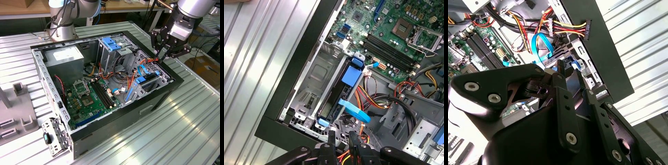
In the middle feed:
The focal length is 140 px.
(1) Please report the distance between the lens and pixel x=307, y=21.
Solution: 0.342 m
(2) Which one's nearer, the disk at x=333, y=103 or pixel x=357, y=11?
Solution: the disk at x=333, y=103
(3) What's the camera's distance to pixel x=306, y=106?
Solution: 0.253 m
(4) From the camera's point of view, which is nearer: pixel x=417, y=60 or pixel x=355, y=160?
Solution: pixel x=355, y=160
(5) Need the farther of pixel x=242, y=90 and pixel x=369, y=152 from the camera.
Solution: pixel x=242, y=90
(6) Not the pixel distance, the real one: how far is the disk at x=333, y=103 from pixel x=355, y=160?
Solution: 0.106 m
